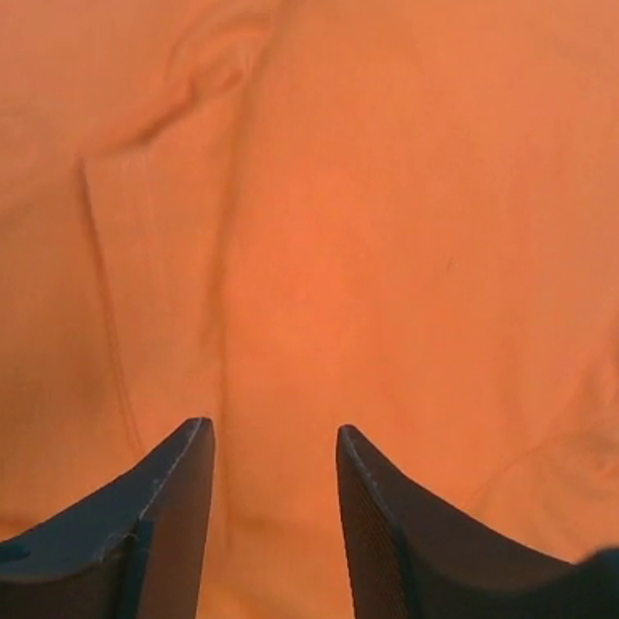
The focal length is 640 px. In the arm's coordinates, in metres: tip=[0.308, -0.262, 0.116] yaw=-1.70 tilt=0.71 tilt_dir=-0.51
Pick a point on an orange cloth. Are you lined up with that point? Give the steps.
Orange cloth: at (94, 203)
Where the gripper would land, going straight down: (194, 349)
Gap right in the picture ≈ -0.033 m
Gap up in the picture ≈ 0.053 m
Picture right, in the arm's axes = (cos(yaw), sin(yaw)) = (cos(-1.70), sin(-1.70)) = (-0.129, -0.992)
Picture up, in the arm's axes = (-sin(yaw), cos(yaw)) = (0.992, -0.129)
Move = gap right · picture right + gap up · picture up = -0.033 · (-0.129, -0.992) + 0.053 · (0.992, -0.129) = (0.057, 0.026) m
Target = tip + move = (0.308, -0.262) + (0.057, 0.026) = (0.365, -0.236) m
Distance to move = √(0.057² + 0.026²) = 0.063 m
Lined up (within 0.02 m)? 0.063 ≥ 0.02, so no
